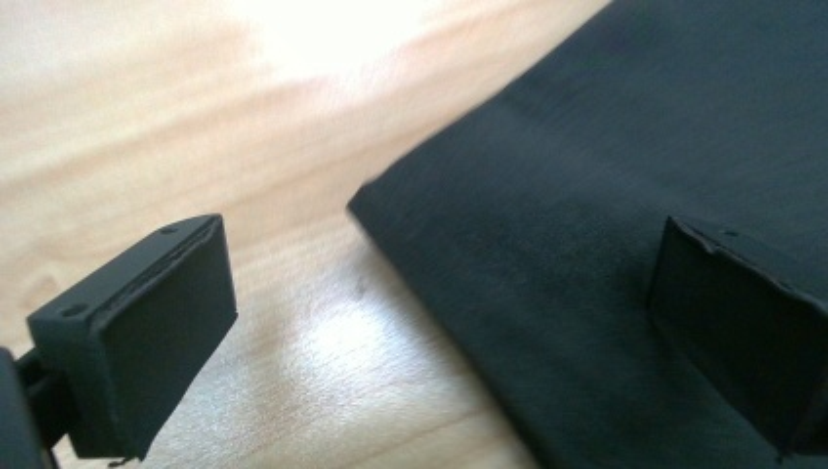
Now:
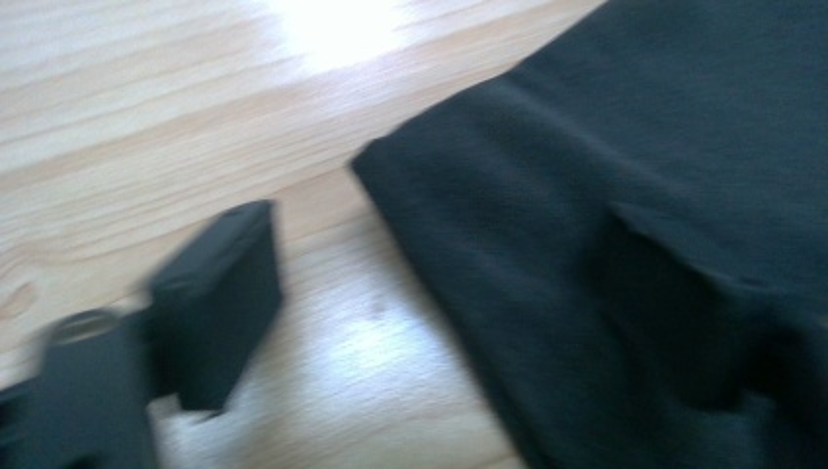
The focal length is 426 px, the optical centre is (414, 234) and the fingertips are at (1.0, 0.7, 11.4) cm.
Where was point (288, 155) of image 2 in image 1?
[278, 154]
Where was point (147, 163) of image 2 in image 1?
[149, 164]
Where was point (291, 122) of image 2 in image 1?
[281, 123]
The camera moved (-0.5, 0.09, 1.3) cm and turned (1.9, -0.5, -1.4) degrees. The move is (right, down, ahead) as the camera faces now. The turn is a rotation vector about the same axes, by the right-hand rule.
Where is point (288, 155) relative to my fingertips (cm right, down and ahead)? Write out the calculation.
In image 1: (278, 154)
Lens distortion: small
Without the rotation = (278, 154) rotated by (-1.9, 0.5, 1.4) degrees = (285, 166)
Shift in y = 166 − 155 = 11 px
Pixels from centre = 166 − 234 = -68 px
Depth = (focal length × move down − pixels from centre × move ahead) / shift = (426 × 0.09 − (-68) × 1.3) / 11 = (38.34 − (-88.4)) / 11 = 126.74 / 11 = 11.5 cm
Right of the camera = (x − centre x) × depth / focal length = (288 − 414) × 11.5 / 426 = -3.4 cm
Down from the camera = (y − centre y) × depth / focal length = (155 − 234) × 11.5 / 426 = -2.1 cm
Offset = (right, down, depth) − fingertips = (-3.4, -2.1, 11.5) − (1.0, 0.7, 11.4) = (-4.4, -2.8, 0.1) cm
If I closed now, would that point be between the fingertips? no
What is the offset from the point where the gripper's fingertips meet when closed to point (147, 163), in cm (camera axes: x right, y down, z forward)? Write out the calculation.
In image 1: (149, 164)
Lens distortion: small
Without the rotation = (149, 164) rotated by (-1.9, 0.5, 1.4) degrees = (157, 172)
Shift in x = 157 − 147 = 10 px
Pixels from centre = 157 − 414 = -257 px
Depth = (focal length × move right − pixels from centre × move ahead) / shift = (426 × (-0.5) − (-257) × 1.3) / 10 = (-213 − (-334.1)) / 10 = 121.1 / 10 = 12.1 cm
Right of the camera = (x − centre x) × depth / focal length = (147 − 414) × 12.1 / 426 = -7.6 cm
Down from the camera = (y − centre y) × depth / focal length = (163 − 234) × 12.1 / 426 = -2.0 cm
Offset = (right, down, depth) − fingertips = (-7.6, -2.0, 12.1) − (1.0, 0.7, 11.4) = (-8.6, -2.7, 0.7) cm
If I closed now, would that point be between the fingertips? no
